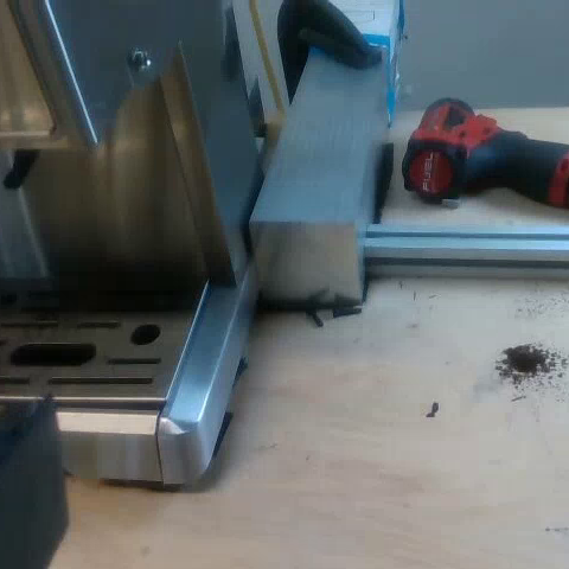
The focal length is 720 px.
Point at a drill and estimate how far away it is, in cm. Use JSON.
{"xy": [511, 166], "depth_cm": 64.5}
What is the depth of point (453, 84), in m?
1.048
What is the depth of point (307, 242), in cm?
53.3
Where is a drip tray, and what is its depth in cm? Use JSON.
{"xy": [48, 356], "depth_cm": 46.9}
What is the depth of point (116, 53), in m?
0.340
